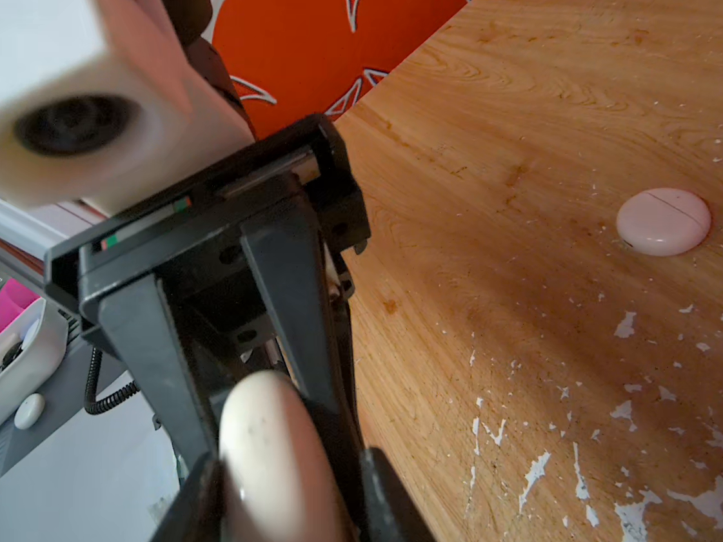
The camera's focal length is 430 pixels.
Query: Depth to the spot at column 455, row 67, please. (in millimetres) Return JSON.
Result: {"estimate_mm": 598}
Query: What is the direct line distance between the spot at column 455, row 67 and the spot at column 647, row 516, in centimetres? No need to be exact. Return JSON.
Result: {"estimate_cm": 50}
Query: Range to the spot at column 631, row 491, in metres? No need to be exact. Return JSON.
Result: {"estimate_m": 0.28}
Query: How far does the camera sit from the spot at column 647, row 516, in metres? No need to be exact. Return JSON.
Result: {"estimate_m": 0.27}
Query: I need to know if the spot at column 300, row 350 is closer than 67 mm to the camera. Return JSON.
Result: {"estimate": false}
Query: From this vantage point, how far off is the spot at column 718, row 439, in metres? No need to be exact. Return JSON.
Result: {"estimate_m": 0.27}
